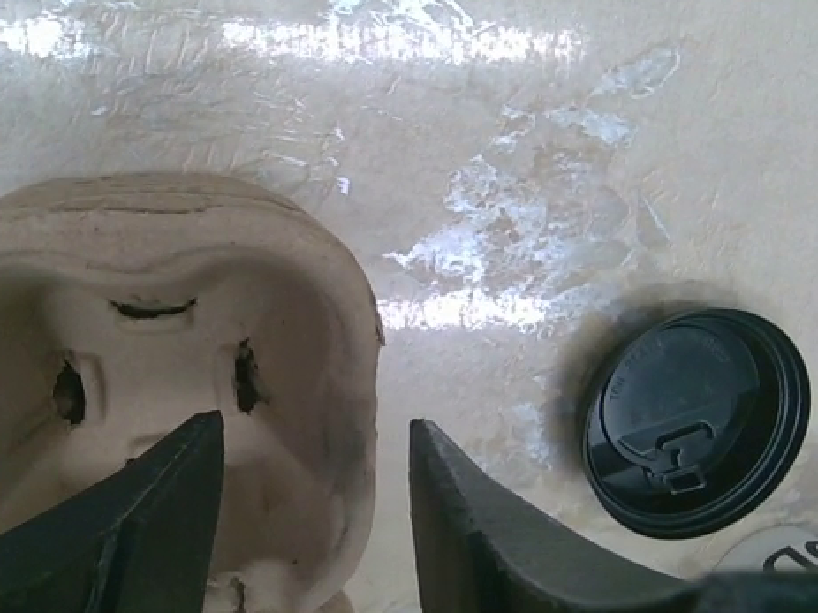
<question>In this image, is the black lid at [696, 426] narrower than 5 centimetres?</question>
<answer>no</answer>
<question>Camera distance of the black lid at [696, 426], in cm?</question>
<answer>27.0</answer>
